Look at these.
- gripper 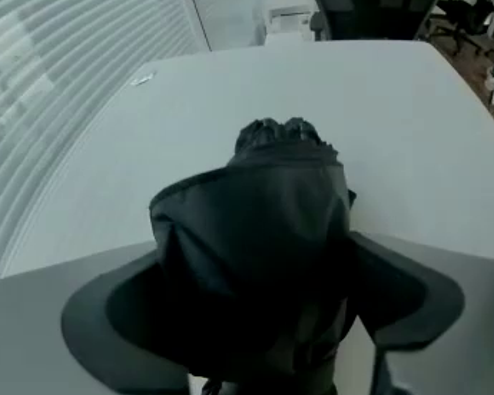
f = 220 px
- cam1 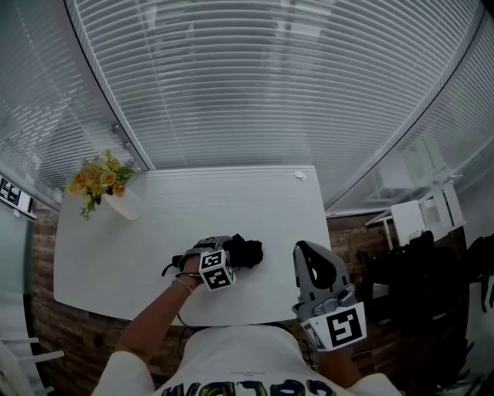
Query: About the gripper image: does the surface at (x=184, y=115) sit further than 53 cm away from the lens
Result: no
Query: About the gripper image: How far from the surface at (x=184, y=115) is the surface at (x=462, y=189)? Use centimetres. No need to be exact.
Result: 30 cm
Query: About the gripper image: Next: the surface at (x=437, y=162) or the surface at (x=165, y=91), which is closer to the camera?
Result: the surface at (x=437, y=162)
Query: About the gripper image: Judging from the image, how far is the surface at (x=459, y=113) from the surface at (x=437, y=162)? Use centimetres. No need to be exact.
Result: 9 cm
